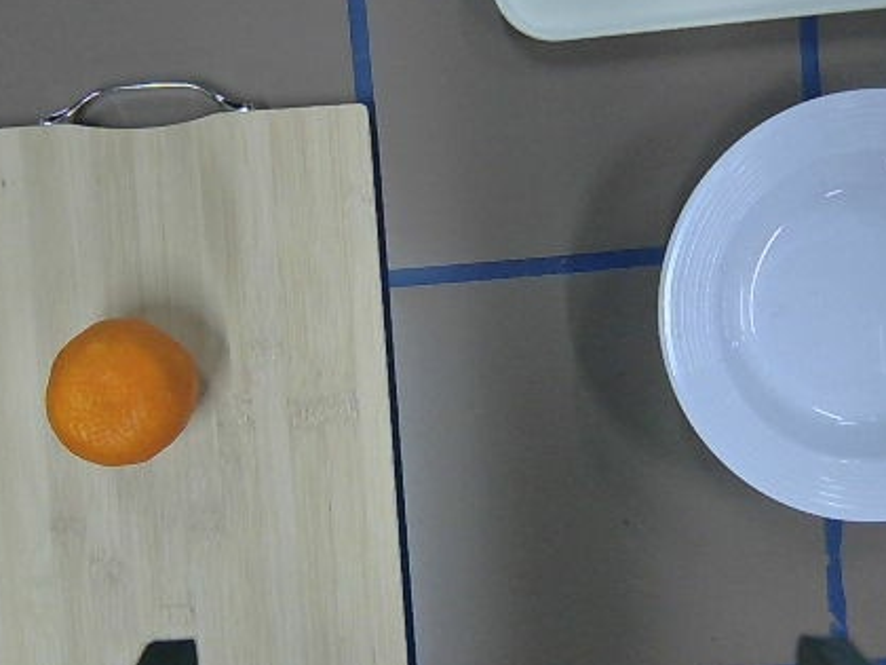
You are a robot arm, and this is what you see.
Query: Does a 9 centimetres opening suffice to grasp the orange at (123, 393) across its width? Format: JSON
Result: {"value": true}
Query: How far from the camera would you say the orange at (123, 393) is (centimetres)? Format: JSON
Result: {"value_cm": 46}
